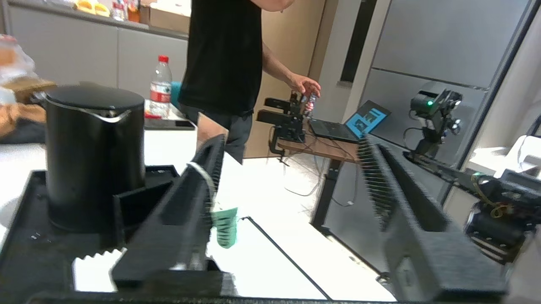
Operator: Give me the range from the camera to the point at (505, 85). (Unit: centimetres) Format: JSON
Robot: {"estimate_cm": 100.1}
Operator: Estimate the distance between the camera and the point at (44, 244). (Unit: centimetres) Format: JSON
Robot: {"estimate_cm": 33.3}
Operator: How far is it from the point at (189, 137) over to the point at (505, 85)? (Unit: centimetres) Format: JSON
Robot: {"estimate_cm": 113.8}
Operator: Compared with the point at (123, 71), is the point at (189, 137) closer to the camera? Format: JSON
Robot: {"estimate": true}
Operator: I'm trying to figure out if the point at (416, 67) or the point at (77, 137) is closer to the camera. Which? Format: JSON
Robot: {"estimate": "point at (77, 137)"}
